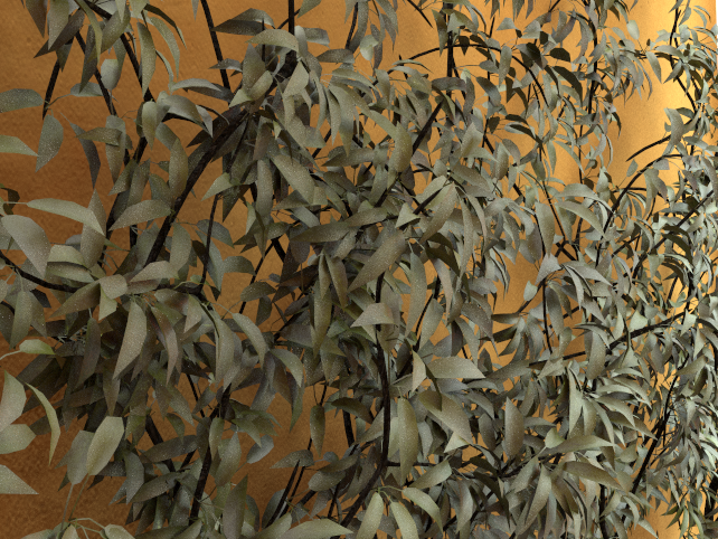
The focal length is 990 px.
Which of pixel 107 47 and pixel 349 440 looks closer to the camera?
pixel 107 47

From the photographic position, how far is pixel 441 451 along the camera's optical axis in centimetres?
140

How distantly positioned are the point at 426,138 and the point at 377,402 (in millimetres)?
378

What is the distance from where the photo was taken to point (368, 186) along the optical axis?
1356 mm

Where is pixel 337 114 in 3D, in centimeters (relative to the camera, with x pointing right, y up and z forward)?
(-3, 19, 123)

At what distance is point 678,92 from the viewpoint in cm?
269

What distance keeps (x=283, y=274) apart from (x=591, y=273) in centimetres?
44

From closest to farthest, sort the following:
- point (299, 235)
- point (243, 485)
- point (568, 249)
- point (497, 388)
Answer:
point (243, 485) < point (299, 235) < point (497, 388) < point (568, 249)

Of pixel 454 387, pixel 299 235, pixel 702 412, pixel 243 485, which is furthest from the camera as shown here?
pixel 702 412

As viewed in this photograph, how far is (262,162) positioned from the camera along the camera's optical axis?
1.18 m

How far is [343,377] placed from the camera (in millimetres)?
1323

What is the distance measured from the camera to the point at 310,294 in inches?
48.0

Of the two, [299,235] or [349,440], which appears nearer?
[299,235]

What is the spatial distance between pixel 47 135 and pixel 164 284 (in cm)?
22

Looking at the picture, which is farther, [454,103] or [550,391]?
[550,391]

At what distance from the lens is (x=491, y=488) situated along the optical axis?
1164mm

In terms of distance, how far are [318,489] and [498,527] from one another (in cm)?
31

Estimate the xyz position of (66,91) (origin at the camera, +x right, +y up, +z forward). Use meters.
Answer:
(-0.38, 0.24, 1.34)

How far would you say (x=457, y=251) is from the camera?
4.37 ft

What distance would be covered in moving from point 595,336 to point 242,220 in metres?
0.57

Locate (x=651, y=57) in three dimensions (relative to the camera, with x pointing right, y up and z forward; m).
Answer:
(0.62, 0.45, 2.04)

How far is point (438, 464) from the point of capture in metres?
1.11

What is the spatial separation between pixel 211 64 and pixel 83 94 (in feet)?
1.11
